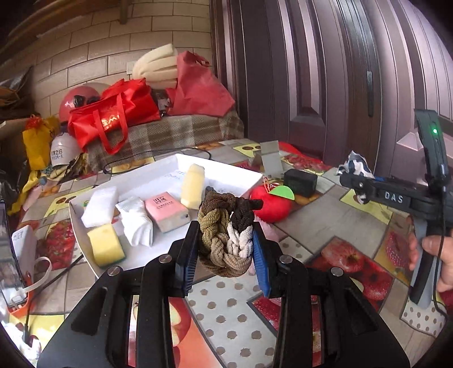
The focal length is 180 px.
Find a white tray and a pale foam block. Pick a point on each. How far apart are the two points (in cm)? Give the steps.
White tray: pixel (221, 166), depth: about 37.4 cm
Pale foam block: pixel (192, 187), depth: about 24.2 cm
Gap in the image plane: about 5.8 cm
Depth gap = 37.4 - 24.2 = 13.2 cm
Straight-line distance = sqrt(gap in the image plane^2 + depth gap^2) = sqrt(5.8^2 + 13.2^2) = 14.4 cm
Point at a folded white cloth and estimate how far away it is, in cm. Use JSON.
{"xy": [136, 221], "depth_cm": 20.6}
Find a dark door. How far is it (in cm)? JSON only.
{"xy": [311, 85], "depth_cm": 61.7}
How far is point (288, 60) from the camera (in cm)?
66.7
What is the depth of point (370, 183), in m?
0.14
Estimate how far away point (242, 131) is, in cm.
83.5
